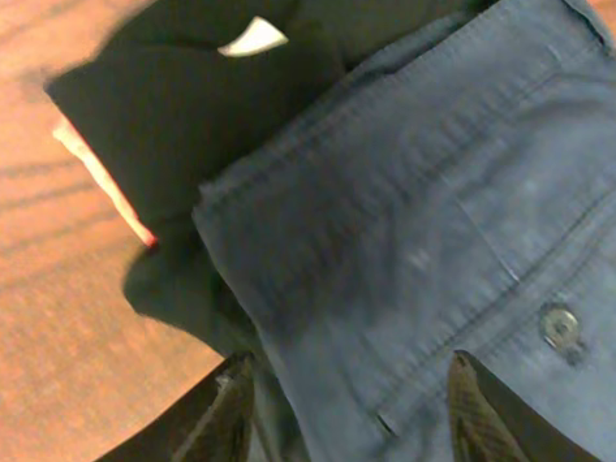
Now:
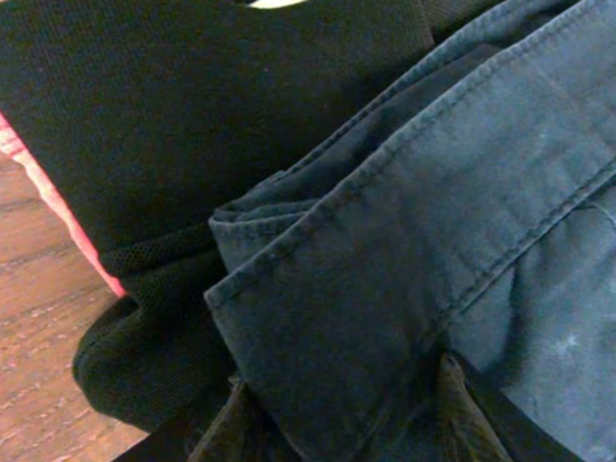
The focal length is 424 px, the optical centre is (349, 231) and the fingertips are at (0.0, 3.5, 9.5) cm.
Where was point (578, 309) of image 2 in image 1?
[428, 237]
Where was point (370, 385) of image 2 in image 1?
[288, 273]
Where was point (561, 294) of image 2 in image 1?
[417, 228]
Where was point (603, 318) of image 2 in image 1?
[443, 243]
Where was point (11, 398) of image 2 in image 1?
[84, 310]
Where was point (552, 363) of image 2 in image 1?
[414, 272]
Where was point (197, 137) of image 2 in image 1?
[196, 142]
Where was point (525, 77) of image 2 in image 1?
[397, 96]
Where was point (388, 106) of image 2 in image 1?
[311, 116]
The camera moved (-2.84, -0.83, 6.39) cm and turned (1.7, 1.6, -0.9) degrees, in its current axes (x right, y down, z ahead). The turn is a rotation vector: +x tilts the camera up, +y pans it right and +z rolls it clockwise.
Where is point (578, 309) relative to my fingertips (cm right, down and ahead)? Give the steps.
Match in image 1: (428, 237)
Lens distortion: small
Without the rotation = (428, 237) rotated by (-1.7, -1.6, 0.9) degrees = (416, 251)
Parallax in x = 416 - 578 = -162 px
Pixels from centre = 416 - 349 = 67 px
Depth = (focal length * move right - pixels from centre * move ahead) / parallax = (424 * (-2.84) - 67 * 6.39) / (-162) = (-1204.16 - 428.13) / (-162) = -1632.29 / (-162) = 10.1 cm
Right of the camera = (x - centre x) * depth / focal length = (578 - 349) * 10.1 / 424 = 5.5 cm
Down from the camera = (y - centre y) * depth / focal length = (309 - 231) * 10.1 / 424 = 1.9 cm
From the fingertips = (right, down, depth) - fingertips = (5.5, 1.9, 10.1) - (0.0, 3.5, 9.5) = (5.5, -1.6, 0.6) cm
Would closing now pinch that exact spot? no
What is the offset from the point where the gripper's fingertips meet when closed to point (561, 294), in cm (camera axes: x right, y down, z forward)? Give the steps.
Match in image 1: (417, 228)
Lens distortion: small
Without the rotation = (417, 228) rotated by (-1.7, -1.6, 0.9) degrees = (405, 242)
Parallax in x = 405 - 561 = -156 px
Pixels from centre = 405 - 349 = 56 px
Depth = (focal length * move right - pixels from centre * move ahead) / parallax = (424 * (-2.84) - 56 * 6.39) / (-156) = (-1204.16 - 357.84) / (-156) = -1562 / (-156) = 10.0 cm
Right of the camera = (x - centre x) * depth / focal length = (561 - 349) * 10.0 / 424 = 5.0 cm
Down from the camera = (y - centre y) * depth / focal length = (294 - 231) * 10.0 / 424 = 1.5 cm
From the fingertips = (right, down, depth) - fingertips = (5.0, 1.5, 10.0) - (0.0, 3.5, 9.5) = (5.0, -2.0, 0.5) cm
Would closing now pinch that exact spot? no
